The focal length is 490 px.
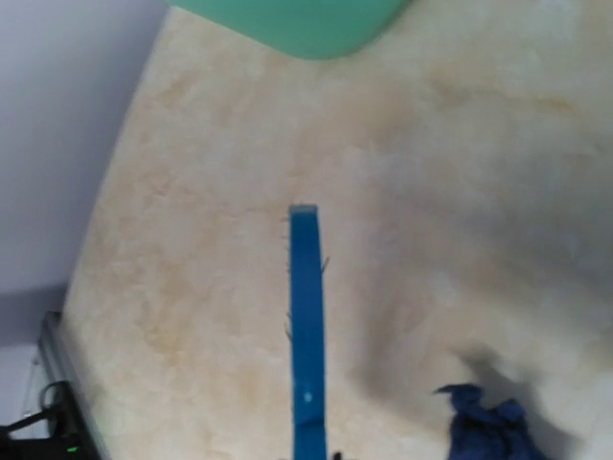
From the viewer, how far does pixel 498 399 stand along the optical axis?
0.167 metres

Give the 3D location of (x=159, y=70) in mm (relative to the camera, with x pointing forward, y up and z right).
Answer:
(445, 153, -136)

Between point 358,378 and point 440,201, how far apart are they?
86 mm

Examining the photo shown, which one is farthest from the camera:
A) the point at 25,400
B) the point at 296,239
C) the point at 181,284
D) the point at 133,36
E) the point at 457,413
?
the point at 25,400

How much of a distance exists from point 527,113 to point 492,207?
0.040 m

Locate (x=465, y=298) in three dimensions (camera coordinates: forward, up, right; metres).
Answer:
(0.186, -0.027, 0.064)

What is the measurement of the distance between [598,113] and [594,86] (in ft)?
0.037

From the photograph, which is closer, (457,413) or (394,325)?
(457,413)

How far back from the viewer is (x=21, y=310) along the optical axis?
1.765ft

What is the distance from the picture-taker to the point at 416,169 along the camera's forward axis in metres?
0.215

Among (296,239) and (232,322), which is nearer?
(296,239)

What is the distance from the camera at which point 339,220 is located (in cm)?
24.2

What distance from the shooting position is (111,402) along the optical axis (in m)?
0.391

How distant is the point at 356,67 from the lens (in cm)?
25.5

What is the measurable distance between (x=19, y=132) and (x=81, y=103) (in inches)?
2.88

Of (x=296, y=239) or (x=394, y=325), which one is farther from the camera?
(x=394, y=325)

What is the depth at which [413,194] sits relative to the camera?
0.701 feet

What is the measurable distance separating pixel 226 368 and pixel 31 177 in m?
0.351

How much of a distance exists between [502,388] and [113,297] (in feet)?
1.154

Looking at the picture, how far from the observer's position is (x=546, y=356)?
0.158 m

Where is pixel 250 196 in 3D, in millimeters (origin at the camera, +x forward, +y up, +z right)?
(299, 20, -32)

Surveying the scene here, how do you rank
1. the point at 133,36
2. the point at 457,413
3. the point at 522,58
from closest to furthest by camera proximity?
the point at 457,413 < the point at 522,58 < the point at 133,36

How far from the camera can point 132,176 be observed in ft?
1.434
